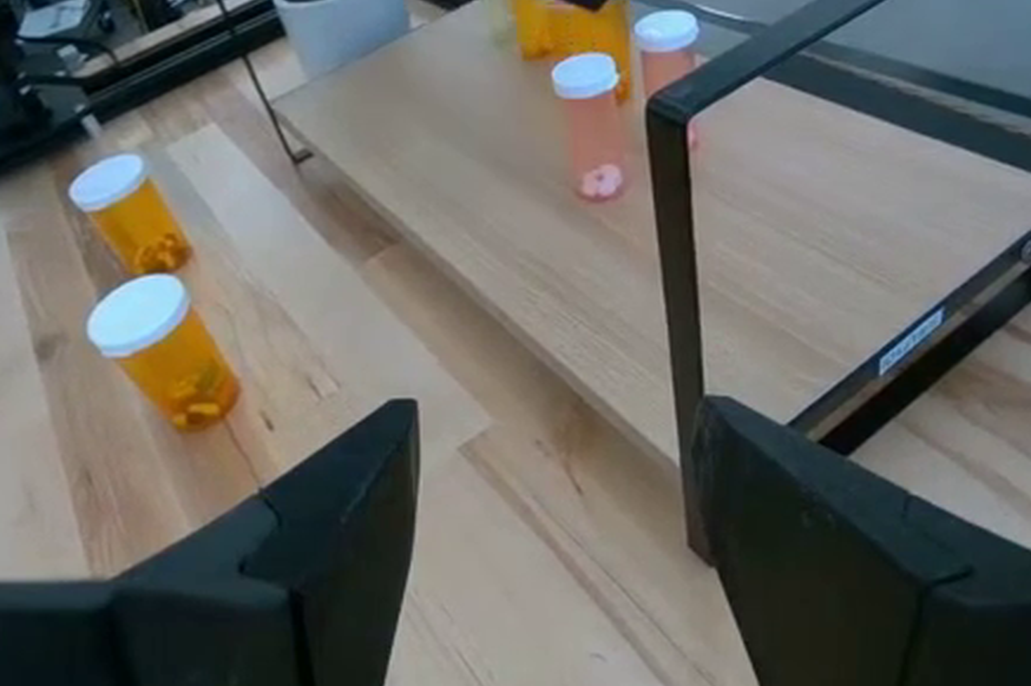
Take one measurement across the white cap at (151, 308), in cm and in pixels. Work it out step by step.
Actual span ≈ 4.5 cm
Endpoints: (90, 339), (185, 291)
Apparent span = sqrt((185 - 90)^2 + (339 - 291)^2) = 106 px
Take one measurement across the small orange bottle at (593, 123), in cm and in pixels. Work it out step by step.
Actual span ≈ 6.6 cm
Endpoints: (580, 54), (609, 200)
Apparent span = sqrt((609 - 580)^2 + (200 - 54)^2) = 149 px
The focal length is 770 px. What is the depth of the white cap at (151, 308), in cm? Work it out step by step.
Depth = focal length * actual span / apparent span = 770 * 4.5 / 106 = 32.7 cm
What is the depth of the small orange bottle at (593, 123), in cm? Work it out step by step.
Depth = focal length * actual span / apparent span = 770 * 6.6 / 149 = 34.1 cm
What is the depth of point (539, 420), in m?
0.328
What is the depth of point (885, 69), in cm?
197.4
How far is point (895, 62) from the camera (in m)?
1.977
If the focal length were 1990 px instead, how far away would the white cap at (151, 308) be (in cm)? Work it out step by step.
Depth = focal length * actual span / apparent span = 1990 * 4.5 / 106 = 84.5 cm
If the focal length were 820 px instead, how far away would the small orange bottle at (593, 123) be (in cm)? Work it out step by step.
Depth = focal length * actual span / apparent span = 820 * 6.6 / 149 = 36.3 cm
